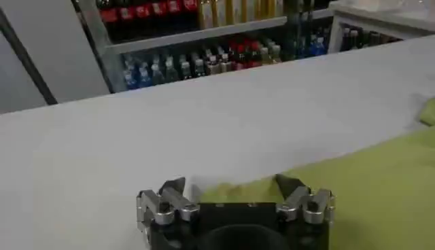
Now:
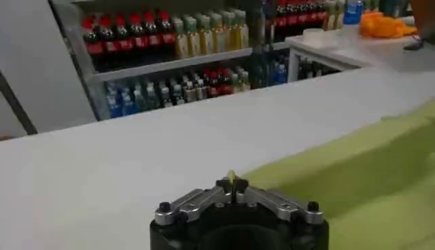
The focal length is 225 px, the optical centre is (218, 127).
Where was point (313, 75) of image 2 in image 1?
[359, 47]
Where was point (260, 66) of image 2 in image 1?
[294, 40]
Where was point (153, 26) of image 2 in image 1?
out of view
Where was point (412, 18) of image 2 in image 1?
out of view
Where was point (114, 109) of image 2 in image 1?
[131, 84]
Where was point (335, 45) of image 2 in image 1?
[398, 7]
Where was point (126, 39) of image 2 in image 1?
[142, 5]
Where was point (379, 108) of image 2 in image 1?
out of view
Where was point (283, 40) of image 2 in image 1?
[327, 6]
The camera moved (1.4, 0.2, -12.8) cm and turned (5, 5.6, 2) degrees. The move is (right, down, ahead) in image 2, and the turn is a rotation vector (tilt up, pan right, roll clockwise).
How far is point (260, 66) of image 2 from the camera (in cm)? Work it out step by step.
Same point in image 1: (294, 40)
Lens distortion: small
Corrected for the turn = (294, 40) rotated by (-5, -5.6, -2) degrees = (266, 62)
Parallax in x = 266 - 260 = 6 px, too small to triangulate
Depth by eye ≈ 131.4 cm
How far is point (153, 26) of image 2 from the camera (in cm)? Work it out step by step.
Same point in image 1: out of view, so can't triangulate
Depth by eye ≈ 112.9 cm
